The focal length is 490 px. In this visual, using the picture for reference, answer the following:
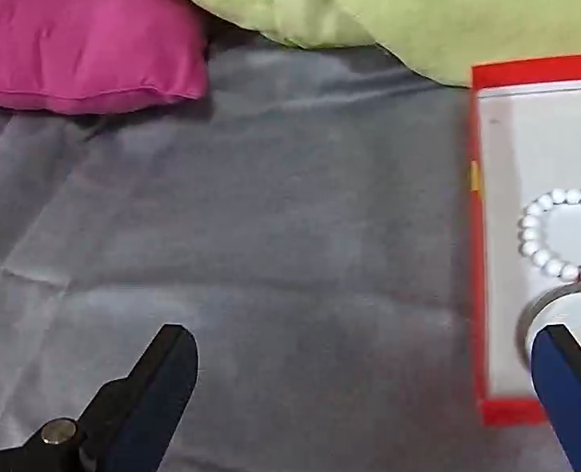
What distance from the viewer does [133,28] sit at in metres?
0.427

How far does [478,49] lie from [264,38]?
21.8 cm

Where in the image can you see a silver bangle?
[568, 290]

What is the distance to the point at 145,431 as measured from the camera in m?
0.086

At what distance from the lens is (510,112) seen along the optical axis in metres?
0.330

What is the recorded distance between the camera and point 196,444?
0.233 metres

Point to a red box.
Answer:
[545, 410]

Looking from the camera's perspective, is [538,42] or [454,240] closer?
[454,240]

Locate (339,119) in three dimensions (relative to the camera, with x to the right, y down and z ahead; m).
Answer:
(0.041, -0.099, 0.408)

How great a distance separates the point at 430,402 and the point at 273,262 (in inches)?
5.33

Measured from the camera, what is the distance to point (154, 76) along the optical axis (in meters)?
0.432

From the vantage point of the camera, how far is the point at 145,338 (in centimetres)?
29.5

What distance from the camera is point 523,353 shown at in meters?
0.211

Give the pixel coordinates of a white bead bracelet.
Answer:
[527, 232]

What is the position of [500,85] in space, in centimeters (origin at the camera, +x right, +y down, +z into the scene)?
(16.1, -11.6, 34.2)

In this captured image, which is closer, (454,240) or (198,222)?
(454,240)

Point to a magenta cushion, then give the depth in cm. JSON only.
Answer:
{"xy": [66, 43], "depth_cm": 43.6}

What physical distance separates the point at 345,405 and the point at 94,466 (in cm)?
17.2

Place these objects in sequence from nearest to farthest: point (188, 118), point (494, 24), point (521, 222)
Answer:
point (521, 222) → point (494, 24) → point (188, 118)

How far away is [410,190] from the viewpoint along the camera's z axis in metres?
0.315
